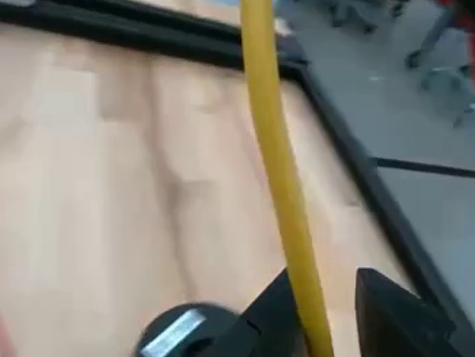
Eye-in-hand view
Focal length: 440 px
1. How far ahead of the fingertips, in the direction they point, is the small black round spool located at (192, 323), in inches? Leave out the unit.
3.6
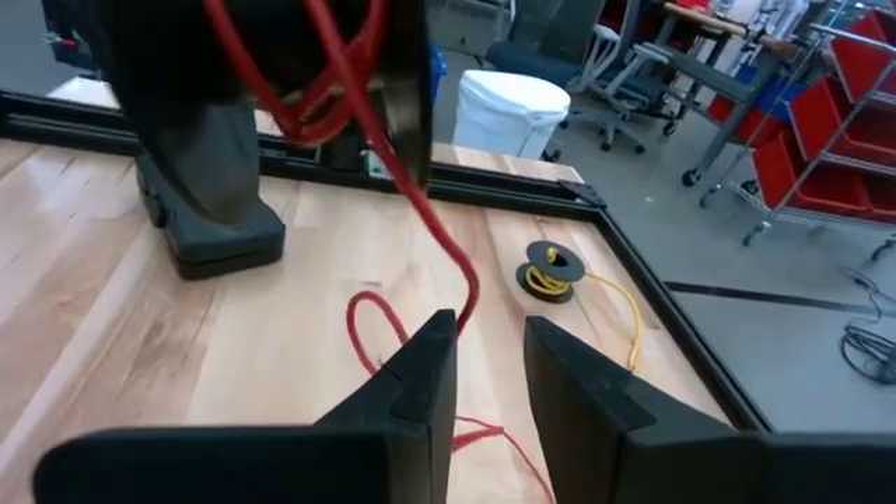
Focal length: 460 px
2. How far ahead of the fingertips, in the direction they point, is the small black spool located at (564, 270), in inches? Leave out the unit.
13.8
